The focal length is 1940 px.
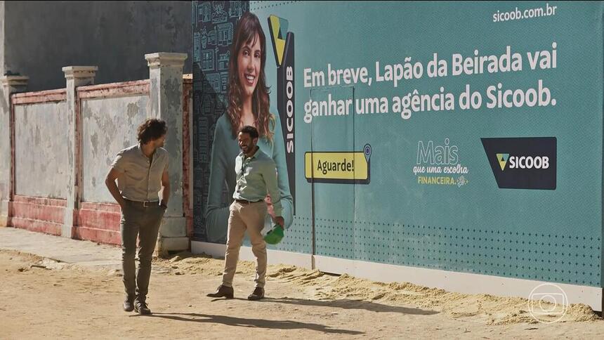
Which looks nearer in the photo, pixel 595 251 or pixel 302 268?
pixel 595 251

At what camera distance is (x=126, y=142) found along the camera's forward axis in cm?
3094

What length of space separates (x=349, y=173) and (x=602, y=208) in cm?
614

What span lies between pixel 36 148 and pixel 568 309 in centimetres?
2087

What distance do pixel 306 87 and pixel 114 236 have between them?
753 cm

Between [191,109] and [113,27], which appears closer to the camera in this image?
[191,109]

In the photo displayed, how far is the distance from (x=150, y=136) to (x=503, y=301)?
155 inches

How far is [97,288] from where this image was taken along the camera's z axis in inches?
917

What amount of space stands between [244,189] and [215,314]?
1.71 metres

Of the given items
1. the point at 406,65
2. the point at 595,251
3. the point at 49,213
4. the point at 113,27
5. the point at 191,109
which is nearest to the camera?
the point at 595,251

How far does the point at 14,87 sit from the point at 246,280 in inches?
663

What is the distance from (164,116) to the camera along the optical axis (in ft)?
94.6

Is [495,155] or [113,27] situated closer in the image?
[495,155]

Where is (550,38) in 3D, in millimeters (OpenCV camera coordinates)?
(2409, -1271, 18859)

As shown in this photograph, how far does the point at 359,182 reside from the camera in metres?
23.5

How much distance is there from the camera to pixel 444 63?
21062 millimetres

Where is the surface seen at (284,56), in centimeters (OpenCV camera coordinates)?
(-23, -150, 2564)

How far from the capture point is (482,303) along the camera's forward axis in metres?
19.7

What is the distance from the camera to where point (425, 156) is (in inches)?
851

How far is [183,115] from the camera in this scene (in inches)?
1150

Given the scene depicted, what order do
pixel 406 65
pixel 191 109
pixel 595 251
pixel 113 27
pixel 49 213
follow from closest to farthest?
pixel 595 251
pixel 406 65
pixel 191 109
pixel 49 213
pixel 113 27

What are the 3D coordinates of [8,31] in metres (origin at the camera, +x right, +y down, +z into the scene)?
(-6.30, -2.96, 41.75)

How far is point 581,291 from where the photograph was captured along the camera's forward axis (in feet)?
60.4
